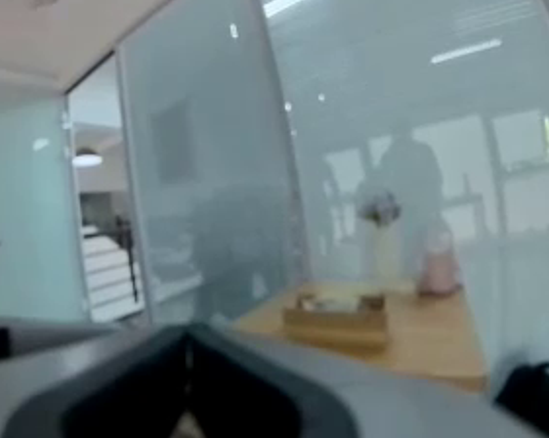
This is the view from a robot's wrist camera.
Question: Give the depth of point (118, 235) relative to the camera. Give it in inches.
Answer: The depth is 101 in.

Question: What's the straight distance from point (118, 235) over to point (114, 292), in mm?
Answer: Estimated: 551 mm.

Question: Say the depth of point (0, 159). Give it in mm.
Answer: I'd say 1508 mm.

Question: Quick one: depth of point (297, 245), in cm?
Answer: It's roughly 122 cm from the lens.

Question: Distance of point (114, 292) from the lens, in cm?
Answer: 245 cm from the camera.

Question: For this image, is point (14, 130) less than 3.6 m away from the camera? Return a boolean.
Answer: true

